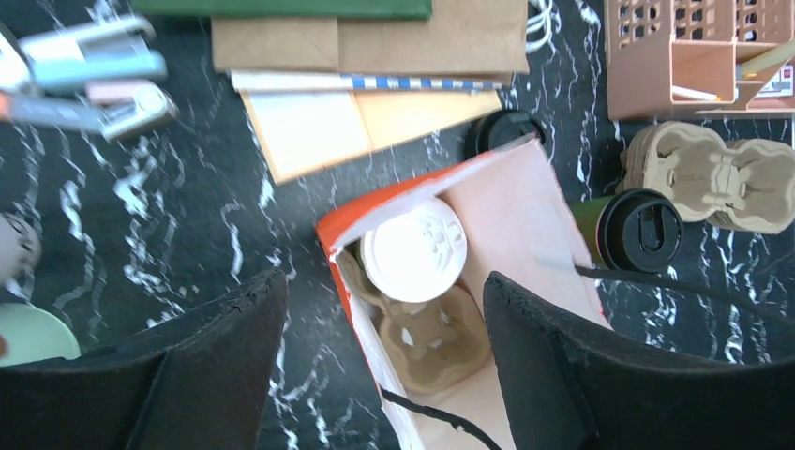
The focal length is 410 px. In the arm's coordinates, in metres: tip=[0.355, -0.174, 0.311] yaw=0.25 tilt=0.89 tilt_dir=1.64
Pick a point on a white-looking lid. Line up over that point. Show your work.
White-looking lid: at (412, 250)
Where the gripper would land: (327, 243)
Gap right in the image ≈ 0.059 m
Gap up in the image ≈ -0.001 m
Image right, in the arm's axes = (cos(yaw), sin(yaw)) = (cos(0.25), sin(0.25)) = (0.969, 0.247)
Image up, in the arm's axes = (-sin(yaw), cos(yaw)) = (-0.247, 0.969)
Move = gap right · image right + gap up · image up = 0.059 · (0.969, 0.247) + (-0.001) · (-0.247, 0.969) = (0.057, 0.014) m
New position = tip + move = (0.355, -0.174) + (0.057, 0.014) = (0.412, -0.160) m
Distance to move = √(0.057² + 0.014²) = 0.059 m
Already lined up (within 0.02 m)? 0.059 ≥ 0.02, so no
